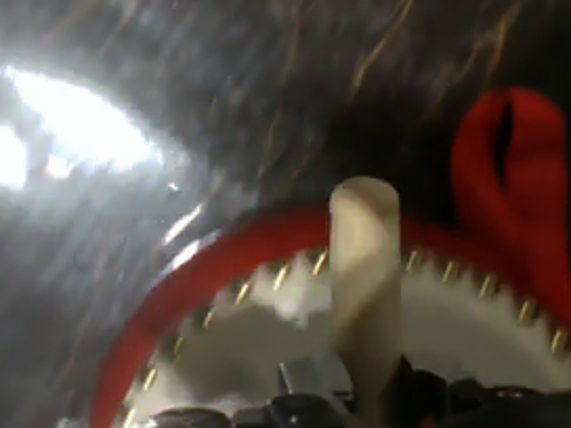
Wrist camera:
Measured in 3D, the distance from the spot at <122, 305> to the spot at <30, 229> is 0.050 m.
The picture puts the spot at <9, 215> at a depth of 0.390 m.
The range from the camera to the spot at <152, 78> is 0.392 m.
The distance between the camera and the spot at <565, 305> comes out to 0.402 m.
Measured from the camera, the spot at <122, 305> is 0.398 m away.
Between the spot at <458, 334> and the spot at <404, 105>, the one more in the foreground is the spot at <458, 334>.
